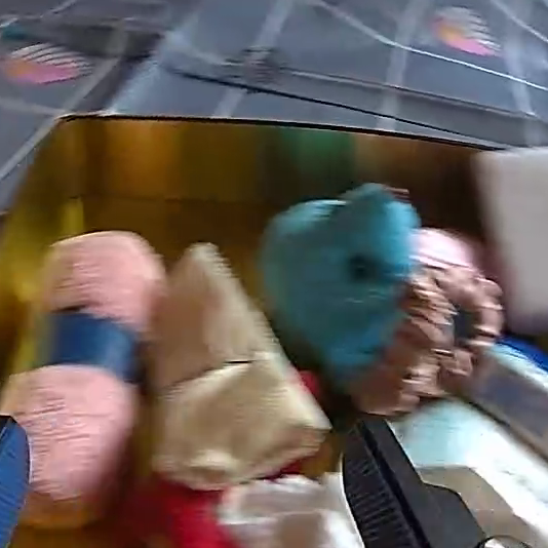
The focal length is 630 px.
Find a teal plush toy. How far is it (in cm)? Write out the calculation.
Pixel: (338, 260)
Edges: (312, 356), (352, 190)
Size in the image = sqrt((352 - 312)^2 + (356 - 190)^2) = 171 px
True size: about 6.7 cm
Distance from the camera = focal length * true size / size in the image = 630 * 6.7 / 171 = 24.7 cm
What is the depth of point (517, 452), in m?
0.19
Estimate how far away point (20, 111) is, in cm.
41.0
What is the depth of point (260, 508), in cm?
17.6
